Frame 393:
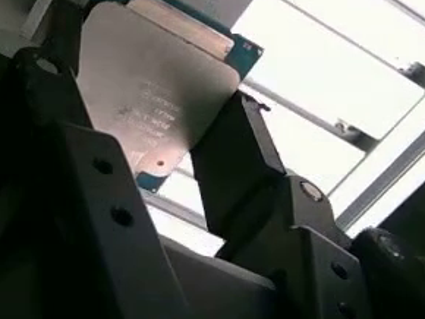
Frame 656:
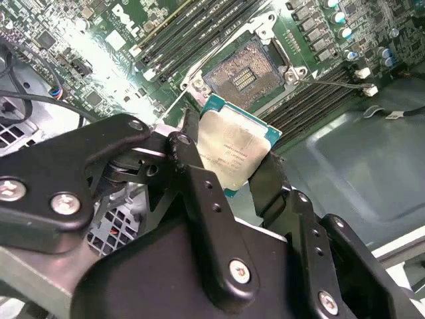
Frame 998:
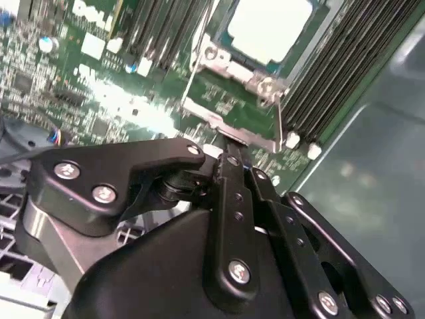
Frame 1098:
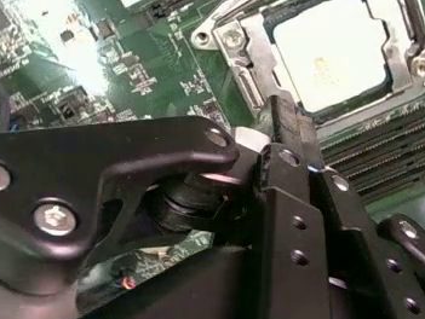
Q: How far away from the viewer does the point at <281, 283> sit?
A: 75 millimetres
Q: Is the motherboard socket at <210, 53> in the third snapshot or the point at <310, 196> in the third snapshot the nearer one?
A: the motherboard socket at <210, 53> in the third snapshot
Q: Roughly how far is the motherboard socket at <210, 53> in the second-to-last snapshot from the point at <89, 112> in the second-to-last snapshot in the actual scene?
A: 100 millimetres
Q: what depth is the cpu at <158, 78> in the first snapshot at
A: 141 millimetres
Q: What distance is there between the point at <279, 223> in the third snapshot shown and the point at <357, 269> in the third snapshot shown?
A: 33 millimetres
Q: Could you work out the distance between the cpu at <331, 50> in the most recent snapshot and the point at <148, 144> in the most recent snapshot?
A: 127 millimetres
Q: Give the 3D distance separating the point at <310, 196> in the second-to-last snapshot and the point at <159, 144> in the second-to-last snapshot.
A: 159 millimetres
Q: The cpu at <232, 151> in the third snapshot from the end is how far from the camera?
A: 147 millimetres
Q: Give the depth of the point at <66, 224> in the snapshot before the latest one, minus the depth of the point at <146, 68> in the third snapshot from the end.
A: -169 millimetres
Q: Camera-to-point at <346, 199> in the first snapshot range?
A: 309 millimetres
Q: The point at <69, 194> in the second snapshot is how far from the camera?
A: 63 millimetres
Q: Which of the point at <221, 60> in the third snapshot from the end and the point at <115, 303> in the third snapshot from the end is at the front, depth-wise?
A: the point at <115, 303> in the third snapshot from the end
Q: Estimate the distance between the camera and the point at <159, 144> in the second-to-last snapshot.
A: 107 millimetres
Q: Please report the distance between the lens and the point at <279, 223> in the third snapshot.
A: 90 millimetres
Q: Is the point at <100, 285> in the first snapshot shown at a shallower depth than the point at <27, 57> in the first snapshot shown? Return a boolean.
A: true
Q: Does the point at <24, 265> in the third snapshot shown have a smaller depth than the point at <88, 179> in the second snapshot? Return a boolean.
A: false
